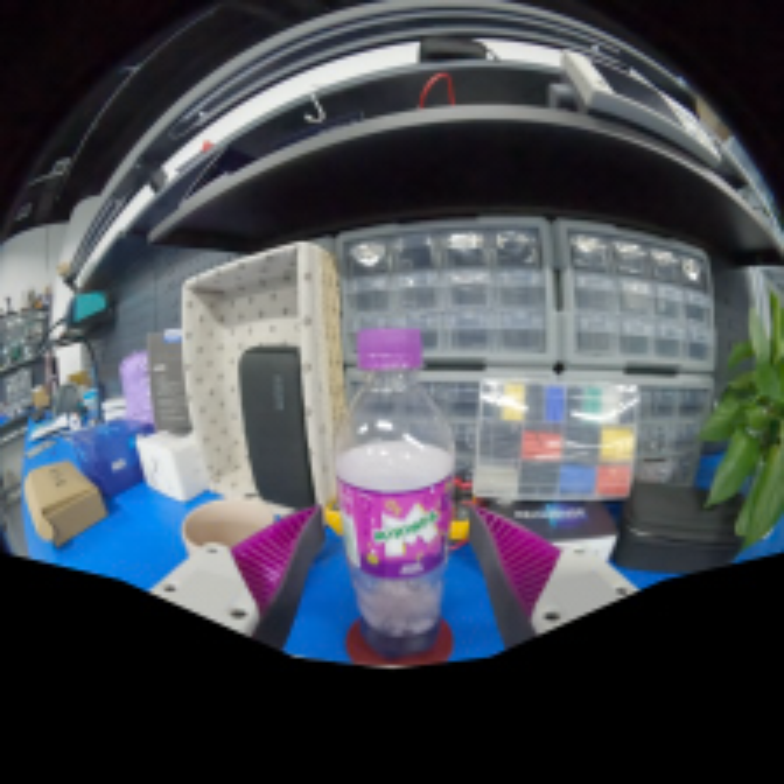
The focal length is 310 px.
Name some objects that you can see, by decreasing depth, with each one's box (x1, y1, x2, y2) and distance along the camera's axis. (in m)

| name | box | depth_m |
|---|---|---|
| polka dot fabric basket | [182, 242, 346, 504] | 0.399 |
| white box | [136, 430, 210, 500] | 0.375 |
| black case | [238, 346, 315, 511] | 0.340 |
| clear plastic organizer box | [336, 217, 560, 368] | 0.338 |
| clear plastic organizer box | [472, 378, 640, 500] | 0.294 |
| beige bowl | [182, 500, 273, 553] | 0.258 |
| plastic bottle | [336, 329, 455, 658] | 0.122 |

